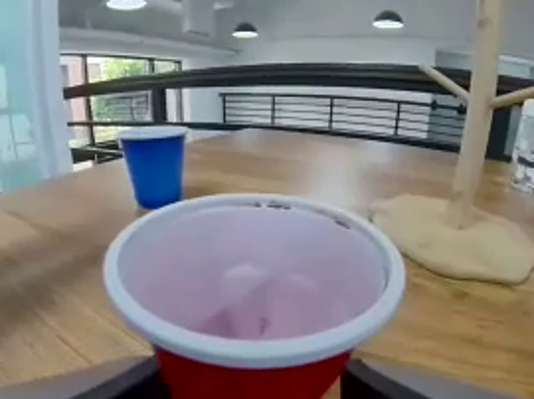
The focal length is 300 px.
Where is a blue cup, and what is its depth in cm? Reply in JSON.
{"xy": [153, 149], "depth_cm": 26.1}
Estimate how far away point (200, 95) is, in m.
7.20
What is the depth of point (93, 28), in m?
3.97
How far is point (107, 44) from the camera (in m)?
4.42
